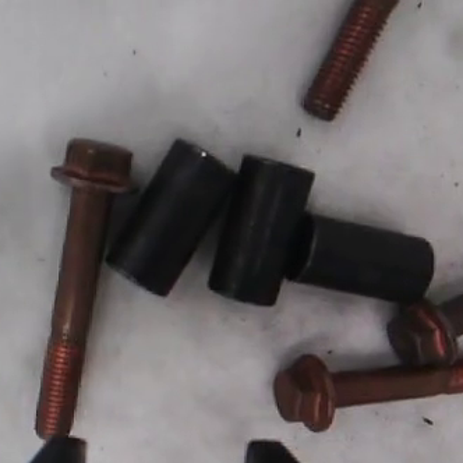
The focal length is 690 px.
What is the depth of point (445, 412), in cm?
20.3
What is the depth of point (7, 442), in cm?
18.1
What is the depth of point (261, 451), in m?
0.111
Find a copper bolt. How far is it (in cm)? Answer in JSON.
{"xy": [94, 170], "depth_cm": 15.2}
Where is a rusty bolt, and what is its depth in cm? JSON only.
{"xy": [363, 24], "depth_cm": 16.0}
